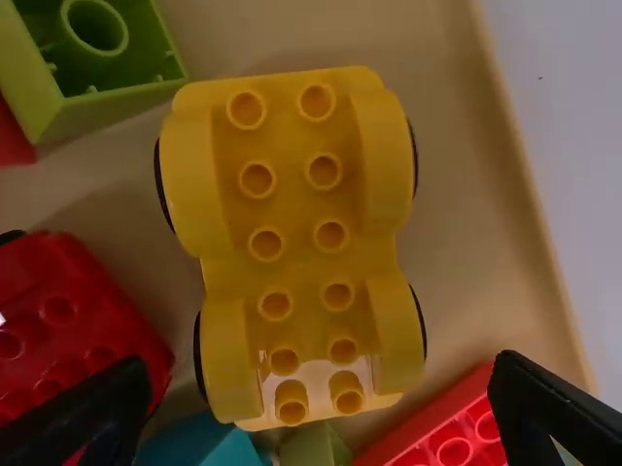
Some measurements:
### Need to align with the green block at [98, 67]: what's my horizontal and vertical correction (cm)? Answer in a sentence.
You'd go 5.0 centimeters to the left and 7.0 centimeters up.

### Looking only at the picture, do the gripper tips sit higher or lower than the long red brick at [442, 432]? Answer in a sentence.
In the picture, the gripper tips appear higher than the long red brick at [442, 432].

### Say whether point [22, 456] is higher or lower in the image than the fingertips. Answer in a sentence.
In the image, point [22, 456] appears lower than the fingertips.

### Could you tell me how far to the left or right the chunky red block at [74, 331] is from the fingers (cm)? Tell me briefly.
6.6 centimeters to the left.

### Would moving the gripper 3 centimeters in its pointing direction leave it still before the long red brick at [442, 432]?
no

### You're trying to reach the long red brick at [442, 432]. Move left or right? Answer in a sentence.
For the long red brick at [442, 432], it's right.

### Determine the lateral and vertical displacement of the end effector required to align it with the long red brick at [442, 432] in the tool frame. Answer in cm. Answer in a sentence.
The in-plane displacement from the gripper axis to the long red brick at [442, 432] amounts to 4.2 centimeters to the right and 4.4 centimeters down.

